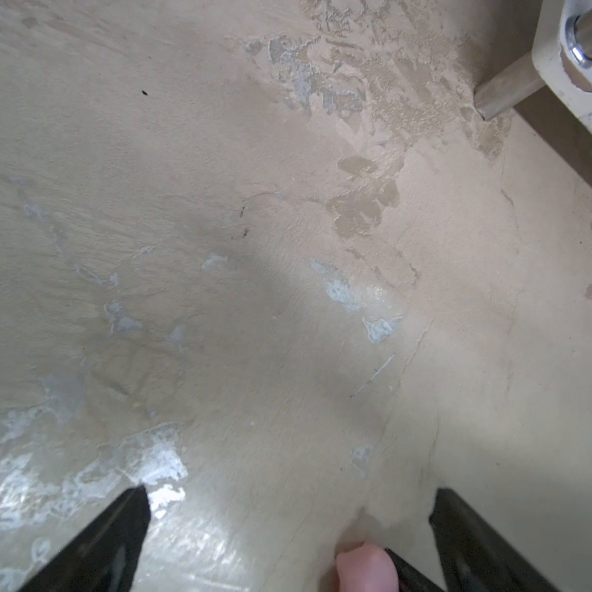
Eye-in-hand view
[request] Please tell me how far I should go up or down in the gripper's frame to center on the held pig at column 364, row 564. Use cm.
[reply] Move the gripper 10.2 cm down.
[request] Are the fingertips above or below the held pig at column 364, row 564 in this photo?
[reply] The fingertips appear above the held pig at column 364, row 564 in the photo.
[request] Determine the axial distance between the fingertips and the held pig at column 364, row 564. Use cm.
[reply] 2.7 cm more.
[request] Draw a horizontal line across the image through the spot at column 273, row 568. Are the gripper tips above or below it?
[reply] In the image, the gripper tips are above the spot at column 273, row 568.
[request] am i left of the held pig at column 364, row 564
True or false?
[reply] true
